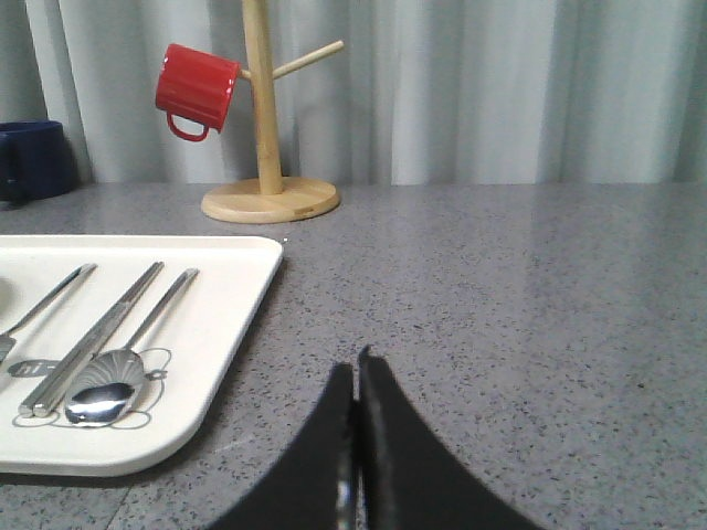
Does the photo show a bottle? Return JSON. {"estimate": false}
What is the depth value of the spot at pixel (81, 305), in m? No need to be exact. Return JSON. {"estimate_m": 0.38}
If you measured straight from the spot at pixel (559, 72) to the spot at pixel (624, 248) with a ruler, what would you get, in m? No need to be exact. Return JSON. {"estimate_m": 0.25}
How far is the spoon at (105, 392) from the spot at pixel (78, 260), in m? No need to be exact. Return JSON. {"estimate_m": 0.21}
